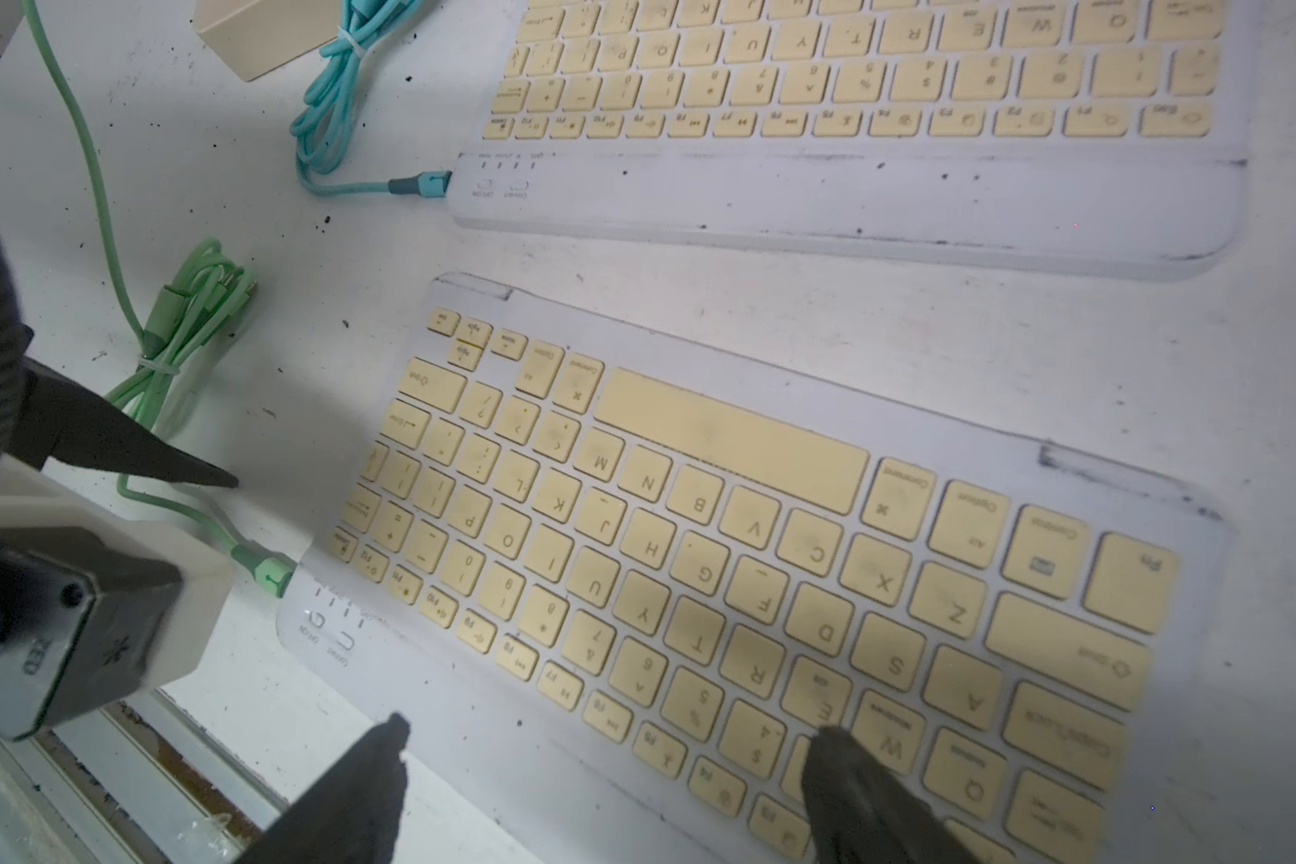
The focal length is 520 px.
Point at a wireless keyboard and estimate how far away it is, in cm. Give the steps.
Location: (659, 551)
Endpoints: (322, 533), (1160, 775)
Size in pixels = sqrt((1160 - 322)^2 + (775 - 533)^2) = 872 px
Actual size ≈ 25.9 cm
Depth = focal length * actual size / size in pixels = 520 * 25.9 / 872 = 15.4 cm
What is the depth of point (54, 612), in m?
0.107
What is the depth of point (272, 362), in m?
0.245
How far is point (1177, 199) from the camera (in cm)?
13.7
